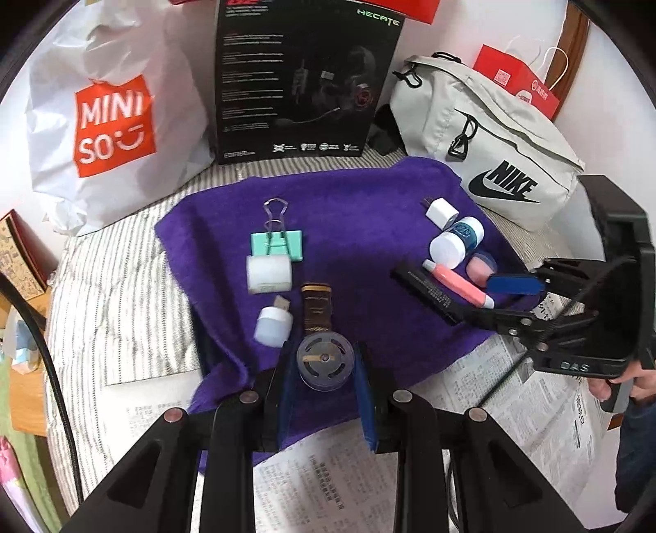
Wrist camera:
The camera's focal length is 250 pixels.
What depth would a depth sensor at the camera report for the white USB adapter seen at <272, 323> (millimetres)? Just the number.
161
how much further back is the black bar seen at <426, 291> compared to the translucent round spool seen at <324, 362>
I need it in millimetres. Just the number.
98
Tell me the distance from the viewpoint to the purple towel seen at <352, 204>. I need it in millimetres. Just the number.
264
